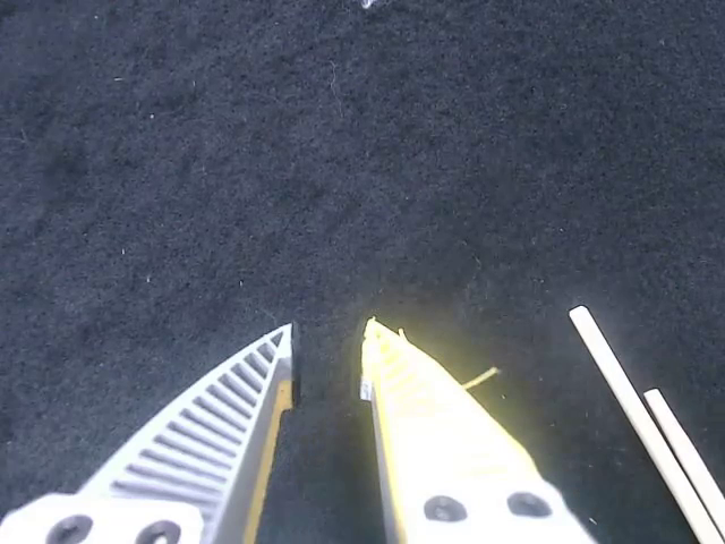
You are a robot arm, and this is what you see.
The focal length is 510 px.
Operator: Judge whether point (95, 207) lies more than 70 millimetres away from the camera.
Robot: yes
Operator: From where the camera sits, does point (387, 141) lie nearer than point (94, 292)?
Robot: no
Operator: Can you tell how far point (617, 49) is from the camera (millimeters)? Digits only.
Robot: 218
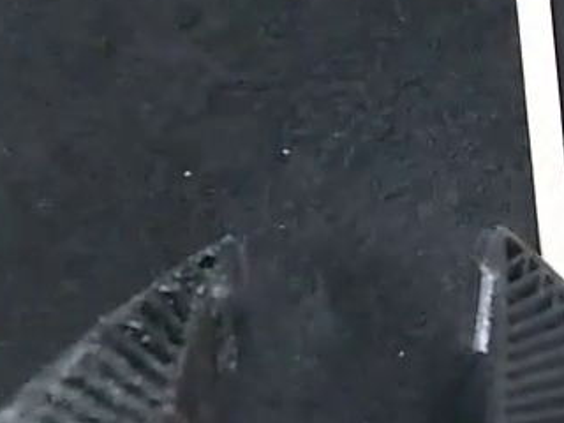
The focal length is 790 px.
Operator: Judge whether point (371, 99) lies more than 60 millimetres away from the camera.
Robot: yes
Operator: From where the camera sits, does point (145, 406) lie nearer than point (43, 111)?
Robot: yes
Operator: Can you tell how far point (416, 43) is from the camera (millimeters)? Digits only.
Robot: 141
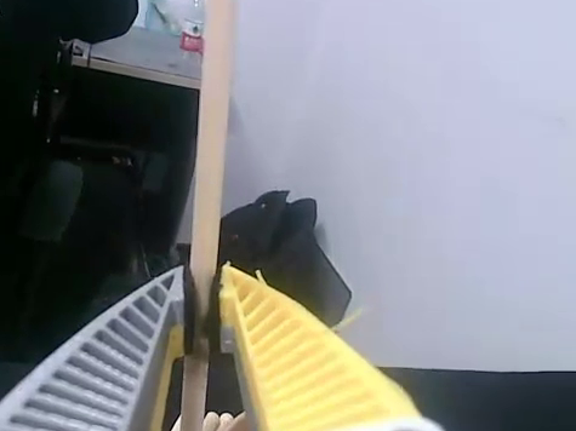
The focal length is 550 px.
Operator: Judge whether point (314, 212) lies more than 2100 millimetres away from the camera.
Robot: no
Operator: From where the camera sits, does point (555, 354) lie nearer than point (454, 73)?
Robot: yes
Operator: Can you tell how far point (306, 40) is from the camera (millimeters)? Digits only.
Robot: 1001
